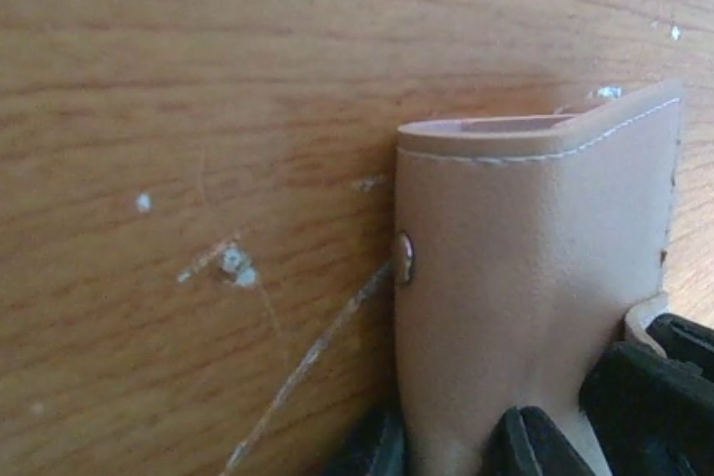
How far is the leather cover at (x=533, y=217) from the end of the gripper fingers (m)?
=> Estimated at 0.039 m.
